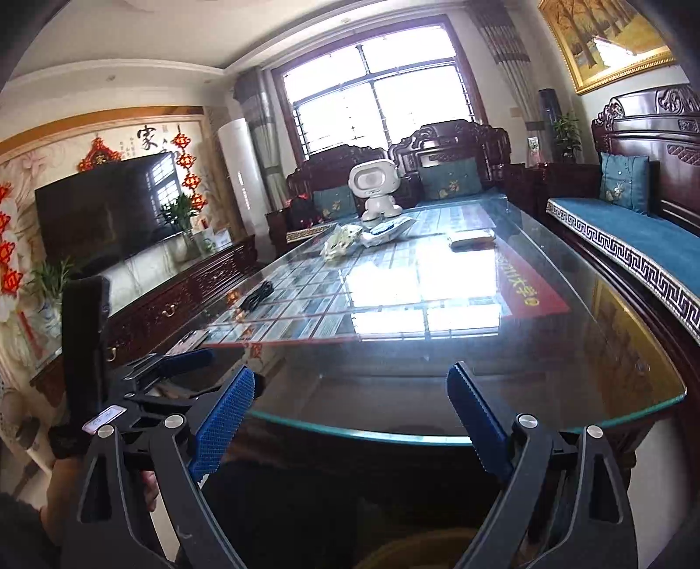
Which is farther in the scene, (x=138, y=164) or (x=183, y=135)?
(x=183, y=135)

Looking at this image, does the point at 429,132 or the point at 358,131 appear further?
the point at 358,131

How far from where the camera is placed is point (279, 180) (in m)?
2.642

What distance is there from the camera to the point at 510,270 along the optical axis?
44.1cm

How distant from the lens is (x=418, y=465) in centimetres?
18.9

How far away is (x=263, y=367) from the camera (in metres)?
0.376

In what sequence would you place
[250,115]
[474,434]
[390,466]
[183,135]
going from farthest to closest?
[250,115]
[183,135]
[390,466]
[474,434]

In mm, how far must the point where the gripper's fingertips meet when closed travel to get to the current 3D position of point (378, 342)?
240

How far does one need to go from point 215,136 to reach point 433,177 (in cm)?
240.8

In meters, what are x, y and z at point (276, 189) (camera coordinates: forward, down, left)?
(2.649, -1.113, 0.775)

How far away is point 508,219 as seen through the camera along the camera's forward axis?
768mm

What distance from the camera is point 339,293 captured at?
0.557 metres

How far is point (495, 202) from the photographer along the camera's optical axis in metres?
1.069

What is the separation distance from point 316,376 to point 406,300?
20.9 cm

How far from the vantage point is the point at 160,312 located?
4.457 feet

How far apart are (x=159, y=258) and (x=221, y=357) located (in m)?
2.076

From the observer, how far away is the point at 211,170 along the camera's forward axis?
2.409 metres

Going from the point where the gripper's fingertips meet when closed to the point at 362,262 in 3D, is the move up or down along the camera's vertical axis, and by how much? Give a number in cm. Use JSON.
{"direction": "up", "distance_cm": 11.9}

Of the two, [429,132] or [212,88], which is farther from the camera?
[212,88]

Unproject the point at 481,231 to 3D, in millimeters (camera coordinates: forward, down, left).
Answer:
(639, -167, -354)

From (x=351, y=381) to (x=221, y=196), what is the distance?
2889 mm

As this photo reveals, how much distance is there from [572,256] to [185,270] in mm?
1955

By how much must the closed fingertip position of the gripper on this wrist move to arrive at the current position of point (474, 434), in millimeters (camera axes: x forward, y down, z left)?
(-53, 12, -43)

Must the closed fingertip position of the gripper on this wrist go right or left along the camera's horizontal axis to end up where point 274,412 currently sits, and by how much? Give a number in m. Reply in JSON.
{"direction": "left", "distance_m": 0.088}

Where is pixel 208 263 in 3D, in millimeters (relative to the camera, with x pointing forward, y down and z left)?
(1760, -220, 1021)

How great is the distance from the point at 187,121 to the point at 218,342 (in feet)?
9.479

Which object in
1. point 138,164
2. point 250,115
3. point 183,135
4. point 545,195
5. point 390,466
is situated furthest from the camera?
point 250,115
